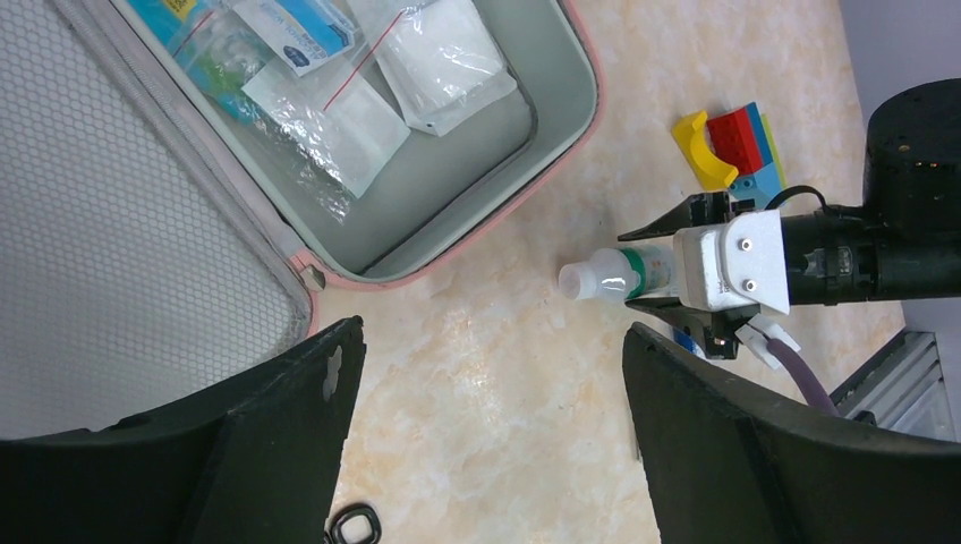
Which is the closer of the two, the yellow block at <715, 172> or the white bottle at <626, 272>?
white bottle

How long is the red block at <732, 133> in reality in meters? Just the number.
0.061

